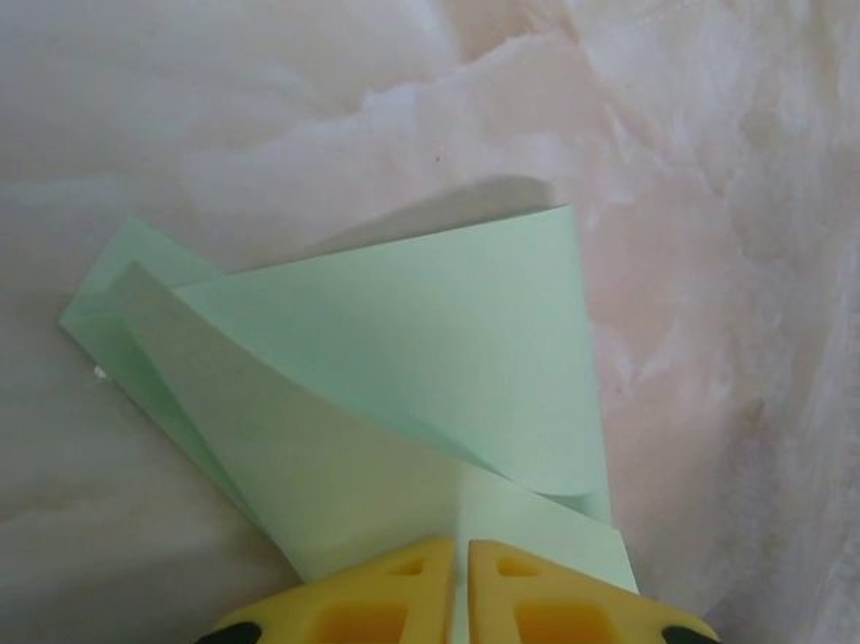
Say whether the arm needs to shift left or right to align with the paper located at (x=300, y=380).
Left for the paper located at (x=300, y=380).
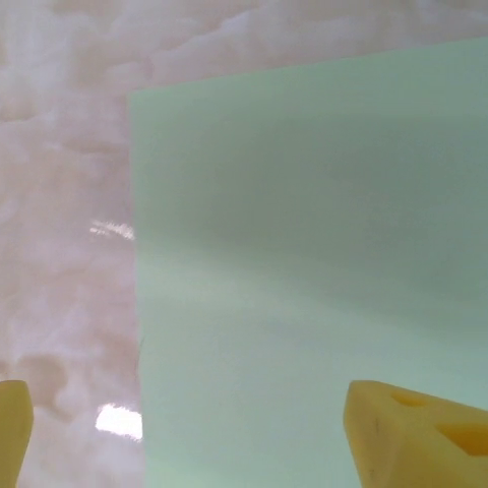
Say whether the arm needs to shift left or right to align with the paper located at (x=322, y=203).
Right for the paper located at (x=322, y=203).
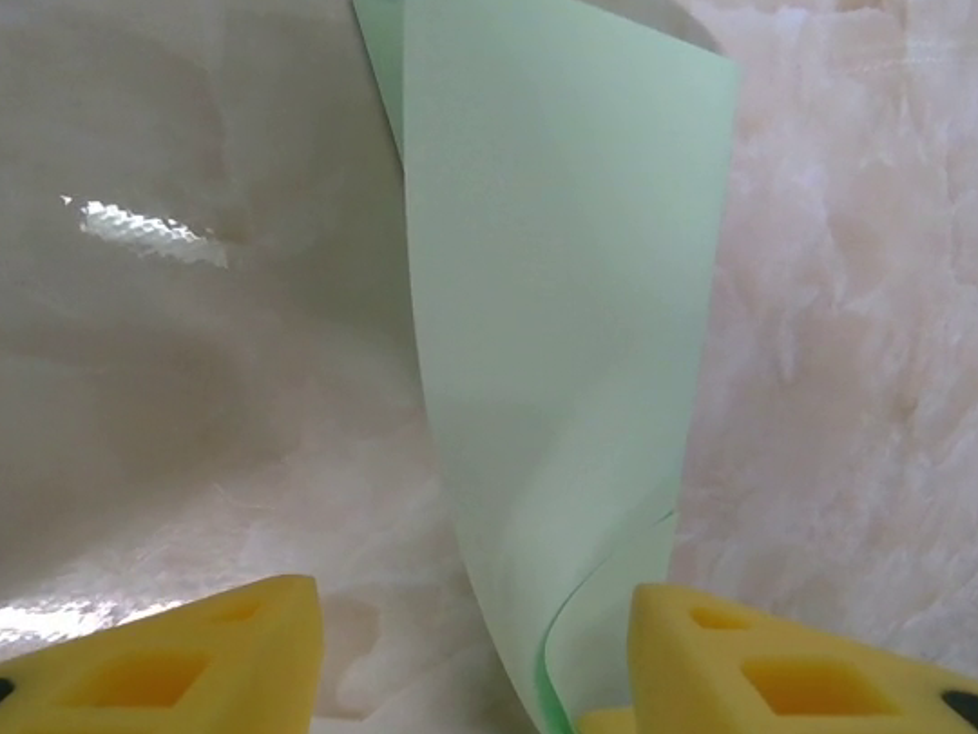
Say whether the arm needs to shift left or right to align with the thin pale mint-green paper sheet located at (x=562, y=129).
Right for the thin pale mint-green paper sheet located at (x=562, y=129).
